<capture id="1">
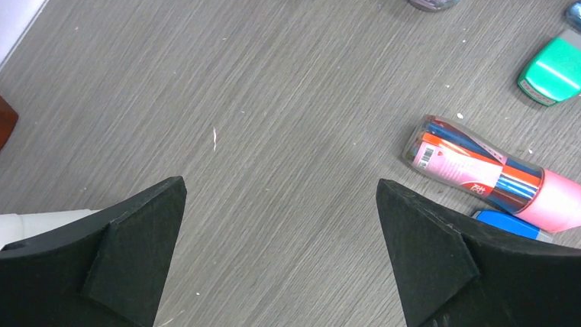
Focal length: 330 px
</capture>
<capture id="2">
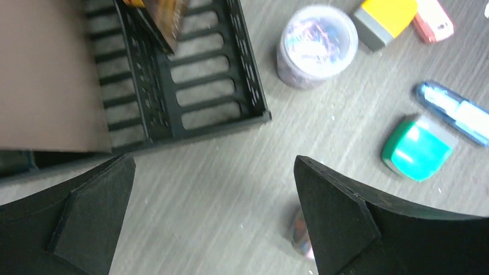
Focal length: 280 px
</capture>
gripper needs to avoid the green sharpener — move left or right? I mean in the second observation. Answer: Left.
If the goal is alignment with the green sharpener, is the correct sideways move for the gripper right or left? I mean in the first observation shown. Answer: Right.
